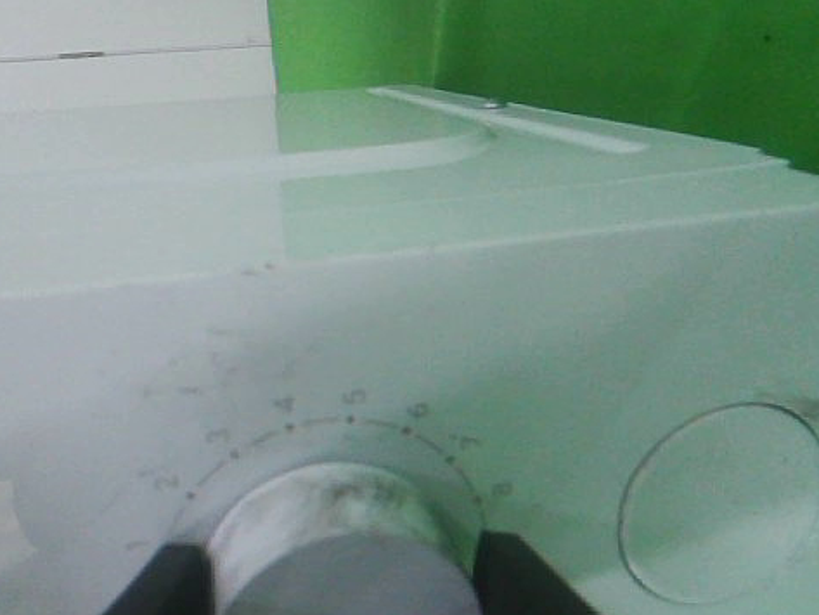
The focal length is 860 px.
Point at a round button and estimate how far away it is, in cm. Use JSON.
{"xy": [722, 499], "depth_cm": 13.5}
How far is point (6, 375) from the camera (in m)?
0.11
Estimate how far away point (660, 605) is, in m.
0.14
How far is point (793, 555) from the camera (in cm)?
14.1
